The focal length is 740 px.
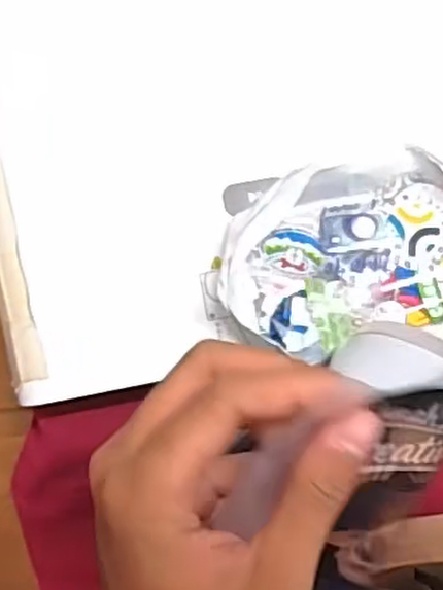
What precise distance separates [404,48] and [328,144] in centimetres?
9.3

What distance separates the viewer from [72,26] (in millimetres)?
617

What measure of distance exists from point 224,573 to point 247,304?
33.7cm

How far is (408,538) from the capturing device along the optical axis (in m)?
0.70

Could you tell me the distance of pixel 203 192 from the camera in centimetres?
60.8

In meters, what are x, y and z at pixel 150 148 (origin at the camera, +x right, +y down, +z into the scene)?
(-0.051, -0.109, 0.611)

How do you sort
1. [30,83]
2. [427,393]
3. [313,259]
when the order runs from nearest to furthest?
1. [427,393]
2. [313,259]
3. [30,83]

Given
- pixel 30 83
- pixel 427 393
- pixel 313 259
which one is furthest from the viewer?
pixel 30 83

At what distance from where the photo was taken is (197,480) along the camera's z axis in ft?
0.74

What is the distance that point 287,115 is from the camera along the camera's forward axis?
605mm

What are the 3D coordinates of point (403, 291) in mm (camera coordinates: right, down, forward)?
(134, -2, 540)

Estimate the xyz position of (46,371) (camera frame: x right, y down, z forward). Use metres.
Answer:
(-0.127, 0.059, 0.575)

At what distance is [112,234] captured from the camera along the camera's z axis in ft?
1.98

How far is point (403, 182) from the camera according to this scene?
0.55 m

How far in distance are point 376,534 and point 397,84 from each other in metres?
0.42

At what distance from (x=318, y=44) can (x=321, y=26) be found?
0.046 feet

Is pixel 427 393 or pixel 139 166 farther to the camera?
pixel 139 166

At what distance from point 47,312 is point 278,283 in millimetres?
173

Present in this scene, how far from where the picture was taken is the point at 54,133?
23.87 inches

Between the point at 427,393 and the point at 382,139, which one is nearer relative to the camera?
the point at 427,393

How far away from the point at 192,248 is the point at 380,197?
0.15 metres

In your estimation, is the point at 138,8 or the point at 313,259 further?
the point at 138,8

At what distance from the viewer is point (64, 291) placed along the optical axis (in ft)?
1.93
